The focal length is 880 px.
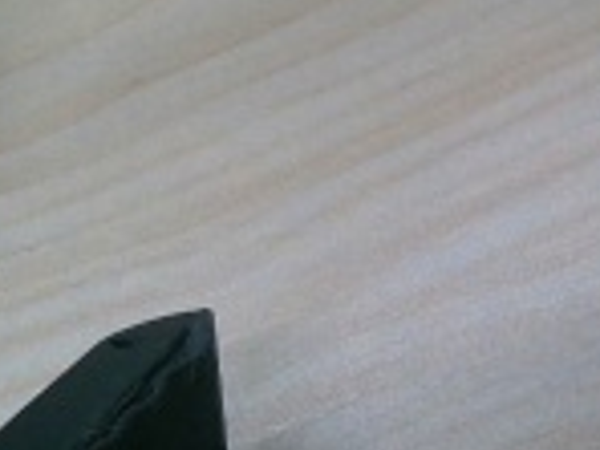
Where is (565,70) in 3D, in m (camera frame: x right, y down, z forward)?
(0.041, -0.024, 0.135)

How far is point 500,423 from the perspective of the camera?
4.11 inches

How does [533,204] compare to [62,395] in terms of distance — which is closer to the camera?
[62,395]

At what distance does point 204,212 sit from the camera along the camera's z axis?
132 millimetres

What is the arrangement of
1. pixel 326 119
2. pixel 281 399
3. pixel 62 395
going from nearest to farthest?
1. pixel 62 395
2. pixel 281 399
3. pixel 326 119

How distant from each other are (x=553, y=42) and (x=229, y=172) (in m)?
0.06

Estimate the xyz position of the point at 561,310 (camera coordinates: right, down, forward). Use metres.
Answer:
(0.034, 0.011, 0.112)

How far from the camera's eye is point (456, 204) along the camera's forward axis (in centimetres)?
12.4

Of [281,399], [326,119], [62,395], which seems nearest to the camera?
[62,395]

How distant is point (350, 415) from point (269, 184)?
0.128ft

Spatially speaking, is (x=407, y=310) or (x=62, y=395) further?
(x=407, y=310)

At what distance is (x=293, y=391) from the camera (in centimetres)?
11.3

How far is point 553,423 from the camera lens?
0.10 m

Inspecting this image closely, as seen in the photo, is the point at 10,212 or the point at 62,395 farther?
the point at 10,212

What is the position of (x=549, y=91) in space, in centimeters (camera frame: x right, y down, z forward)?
(3.8, -2.1, 13.3)

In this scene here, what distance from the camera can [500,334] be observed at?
11.1 cm

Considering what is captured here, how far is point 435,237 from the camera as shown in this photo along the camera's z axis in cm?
12.2

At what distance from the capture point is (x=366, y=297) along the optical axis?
0.389 ft

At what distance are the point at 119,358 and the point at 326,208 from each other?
53 millimetres

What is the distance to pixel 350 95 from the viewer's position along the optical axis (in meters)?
0.14

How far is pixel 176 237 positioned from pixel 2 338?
0.03m

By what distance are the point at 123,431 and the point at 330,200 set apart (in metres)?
0.06

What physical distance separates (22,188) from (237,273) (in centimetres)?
3.7
